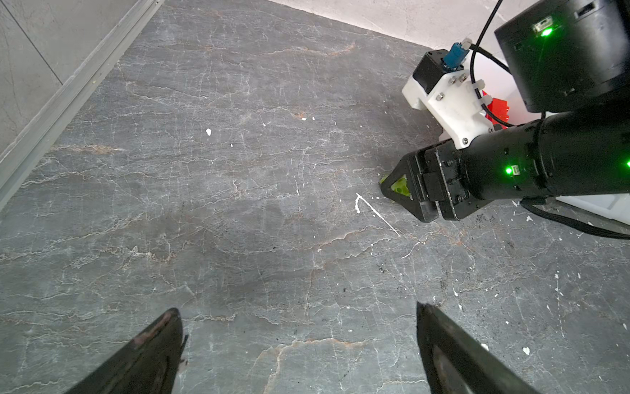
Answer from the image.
### Estimate how far from the lens the spot at (422, 189) is. Use a full sentence.
The z-distance from the camera to the spot at (422, 189) is 0.240 meters.

### camera to the spot at (396, 197) distance pls
Use a full sentence.
The distance between the lens and the spot at (396, 197) is 0.293 meters.

### Is the gap between the camera and the spot at (150, 242) smaller than 0.4 meters? Write 1 for yes and 0 for no.
1

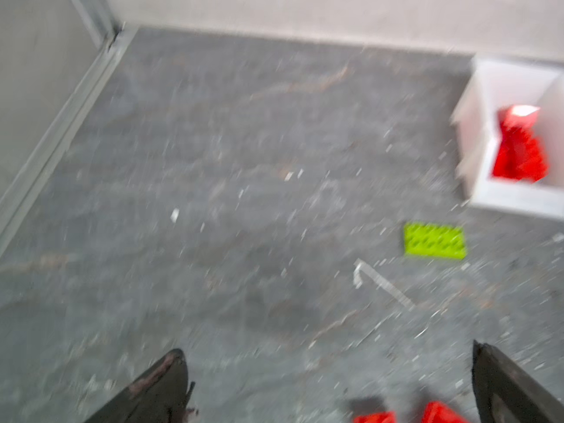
### Estimate how far from the lens the spot at (46, 129) is. Use a full sentence.
The z-distance from the camera to the spot at (46, 129) is 0.478 meters.

### camera to the spot at (133, 100) distance pls
Use a full sentence.
The distance between the lens and the spot at (133, 100) is 0.439 meters.

### Is the gap between the camera and the spot at (261, 268) smaller than 0.7 meters? Write 1 for yes and 0 for no.
1

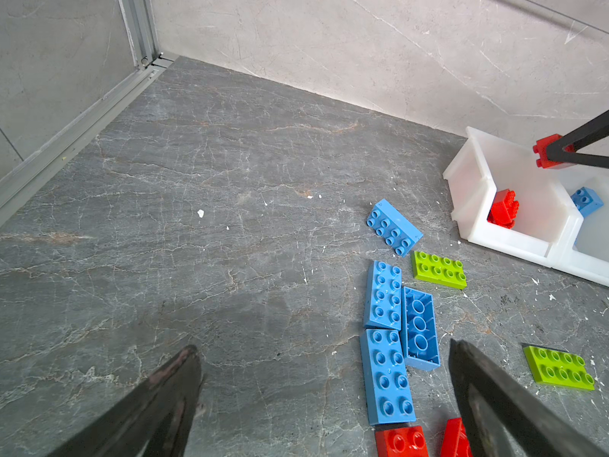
### Estimate how far from the lens the spot at (576, 17) is. Use a full sentence.
The z-distance from the camera to the spot at (576, 17) is 0.382 meters.

### camera to the spot at (529, 68) distance pls
Use a full sentence.
The distance between the lens and the spot at (529, 68) is 0.448 meters.

### Is the gap between the camera and the spot at (267, 43) smaller than 0.36 meters? Write 1 for yes and 0 for no.
0

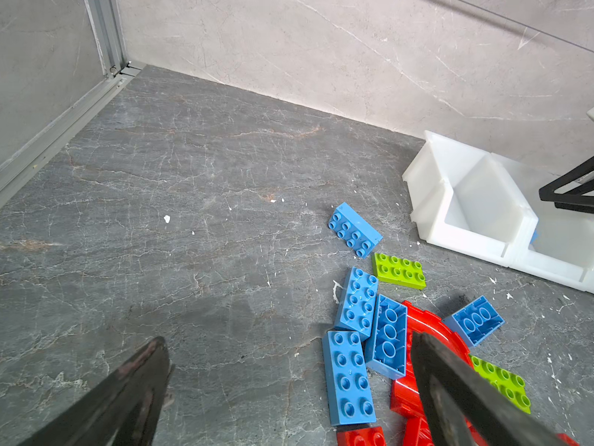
### Estimate how far from the lens the spot at (127, 46) is. Use a full sentence.
The z-distance from the camera to the spot at (127, 46) is 0.468 meters.

### camera to the spot at (157, 234) distance pls
Use a full sentence.
The distance between the lens and the spot at (157, 234) is 0.266 meters.

### Is the gap between the camera and the spot at (584, 403) smaller than 0.2 meters? Write 1 for yes and 0 for no.
0

